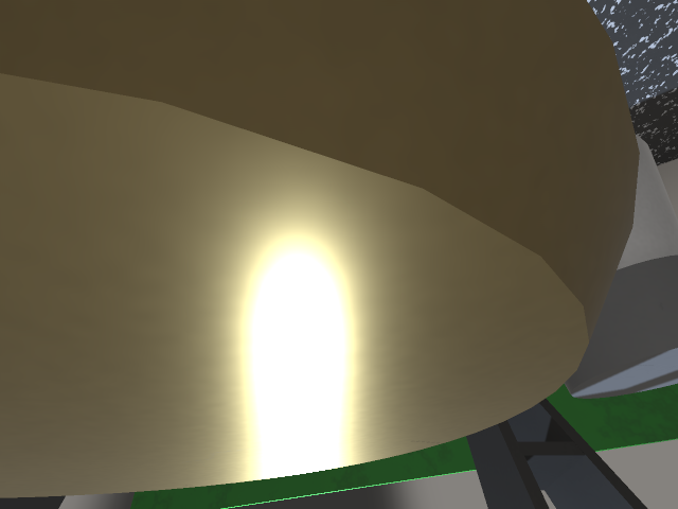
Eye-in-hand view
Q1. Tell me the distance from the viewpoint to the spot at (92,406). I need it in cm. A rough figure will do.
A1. 1 centimeter.

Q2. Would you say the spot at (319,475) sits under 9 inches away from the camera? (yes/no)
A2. No.

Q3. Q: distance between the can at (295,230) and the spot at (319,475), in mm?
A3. My estimate is 609 millimeters.

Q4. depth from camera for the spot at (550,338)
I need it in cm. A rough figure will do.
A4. Maybe 1 centimeter.

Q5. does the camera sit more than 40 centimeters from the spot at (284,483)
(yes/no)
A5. Yes.

